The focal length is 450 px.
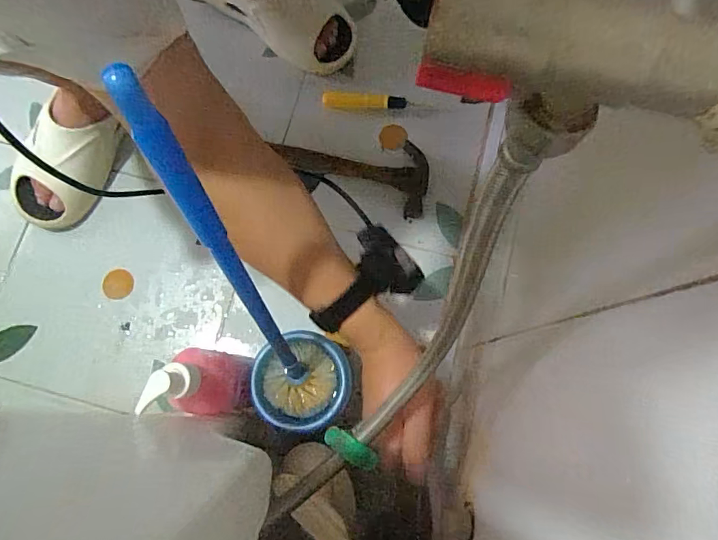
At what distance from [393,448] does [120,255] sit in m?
0.43

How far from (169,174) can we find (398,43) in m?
0.52

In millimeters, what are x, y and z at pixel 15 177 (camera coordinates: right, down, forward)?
(-444, -119, 566)

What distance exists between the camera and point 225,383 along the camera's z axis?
0.44m

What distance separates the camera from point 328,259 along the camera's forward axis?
38.4 cm

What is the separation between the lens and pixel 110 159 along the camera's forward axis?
0.60 metres

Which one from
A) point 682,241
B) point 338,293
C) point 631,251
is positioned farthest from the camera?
point 338,293

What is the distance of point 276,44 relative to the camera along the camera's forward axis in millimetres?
641

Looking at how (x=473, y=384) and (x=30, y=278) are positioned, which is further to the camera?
(x=30, y=278)

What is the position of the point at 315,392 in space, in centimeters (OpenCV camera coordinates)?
(-4.6, 12.8, 46.9)

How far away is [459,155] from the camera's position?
2.012 feet

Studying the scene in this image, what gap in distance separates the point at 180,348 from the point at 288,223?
292mm

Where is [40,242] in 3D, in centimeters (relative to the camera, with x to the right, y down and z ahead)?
(-42.8, -3.7, 58.9)

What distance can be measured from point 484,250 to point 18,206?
2.012 feet

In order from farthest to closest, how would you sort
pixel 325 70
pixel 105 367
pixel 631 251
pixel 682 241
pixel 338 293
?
pixel 325 70 > pixel 105 367 > pixel 338 293 > pixel 631 251 > pixel 682 241

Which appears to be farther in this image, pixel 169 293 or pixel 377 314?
pixel 169 293

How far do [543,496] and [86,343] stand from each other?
21.83 inches

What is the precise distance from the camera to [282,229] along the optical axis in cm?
36.8

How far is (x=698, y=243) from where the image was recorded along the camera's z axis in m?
0.18

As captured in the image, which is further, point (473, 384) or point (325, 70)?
point (325, 70)

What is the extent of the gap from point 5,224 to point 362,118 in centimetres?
50.8

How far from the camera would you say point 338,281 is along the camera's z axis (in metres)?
0.38

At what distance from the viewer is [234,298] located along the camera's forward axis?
0.58 metres
